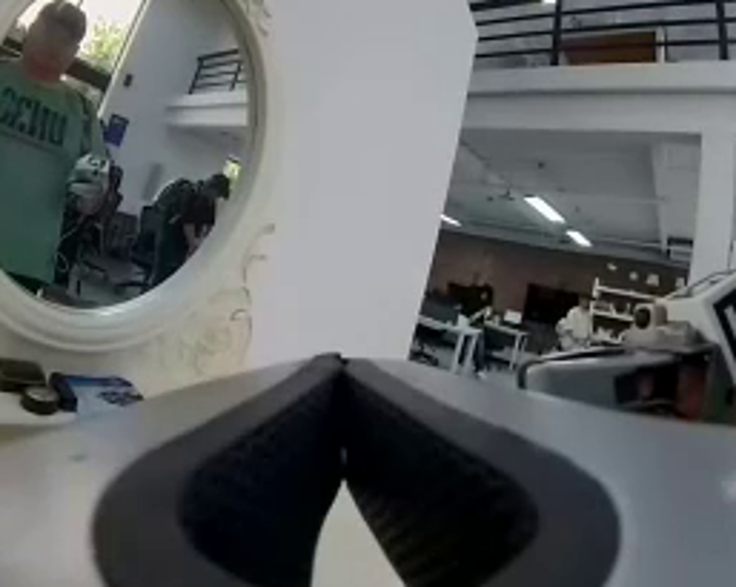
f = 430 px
Is the spot at pixel (x=121, y=158) in front of the spot at pixel (x=210, y=362), as seen from the camera? Yes.
Can you tell how far the spot at pixel (x=516, y=87) is from the camera? (Unit: cm) Roughly is fine. 309
Depth-wise, which is further back, the spot at pixel (x=187, y=61) or the spot at pixel (x=422, y=425)? spot at pixel (x=187, y=61)
In terms of distance from the camera, by what margin does the spot at pixel (x=723, y=207) exceed the spot at pixel (x=431, y=178)? (Unit: cm) Roughly is fine. 98
Next, the distance between the spot at pixel (x=210, y=362) and the spot at pixel (x=431, y=178). (Unit: cm) Roughly is fine. 85
how far is it the spot at pixel (x=723, y=207) to the spot at pixel (x=422, y=425)
(Unit: cm) Roughly is fine. 311
